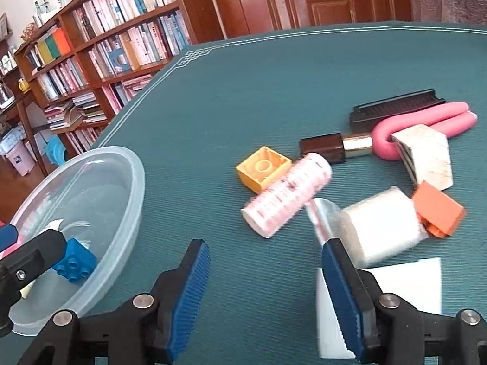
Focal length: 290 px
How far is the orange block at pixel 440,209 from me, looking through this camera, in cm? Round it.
14
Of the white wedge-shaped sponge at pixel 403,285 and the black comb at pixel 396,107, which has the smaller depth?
white wedge-shaped sponge
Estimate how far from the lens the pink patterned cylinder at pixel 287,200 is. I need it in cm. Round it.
19
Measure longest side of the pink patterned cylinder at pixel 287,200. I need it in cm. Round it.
7
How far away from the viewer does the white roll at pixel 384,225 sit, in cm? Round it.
14
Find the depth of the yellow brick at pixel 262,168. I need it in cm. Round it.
23
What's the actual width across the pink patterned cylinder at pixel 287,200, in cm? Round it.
3
